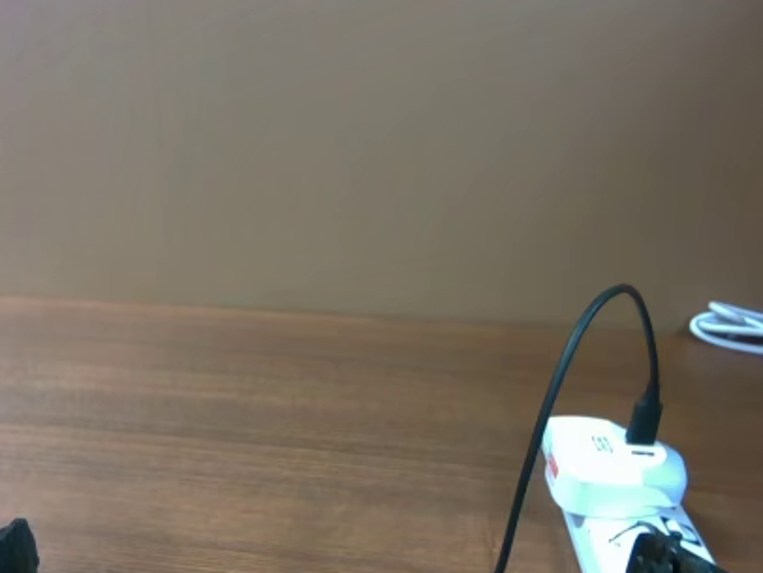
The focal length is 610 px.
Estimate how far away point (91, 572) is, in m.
0.326
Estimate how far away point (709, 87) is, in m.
0.527
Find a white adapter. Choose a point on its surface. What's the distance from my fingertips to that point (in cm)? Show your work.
Where the fingertips would meet: pixel (331, 560), depth ~ 9.5 cm
White adapter: pixel (615, 480), depth ~ 32.7 cm
Ahead = object depth - fingertip depth = 32.7 - 9.5 = 23.2 cm
Right of the fingertips ~ 15.3 cm
Down from the fingertips ~ 4.2 cm
Distance = sqrt(ahead**2 + right**2 + down**2) = sqrt(23.2**2 + 15.3**2 + 4.2**2) = 28.1 cm
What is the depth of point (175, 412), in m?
0.468
